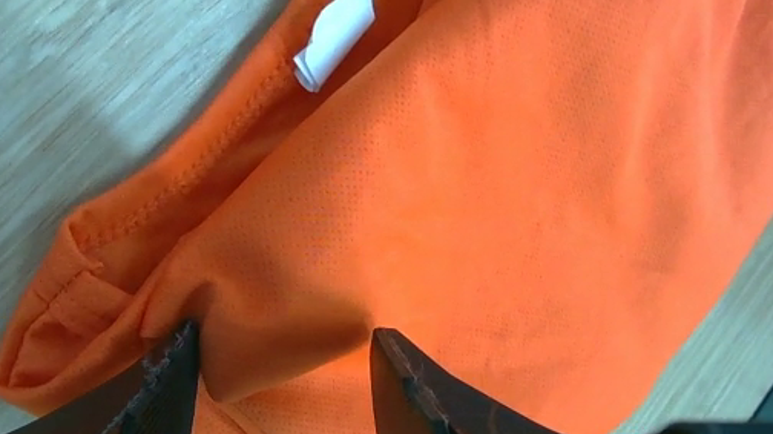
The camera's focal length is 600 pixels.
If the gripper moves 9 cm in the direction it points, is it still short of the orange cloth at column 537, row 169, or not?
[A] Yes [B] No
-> [B]
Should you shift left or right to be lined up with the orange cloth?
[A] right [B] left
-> [A]
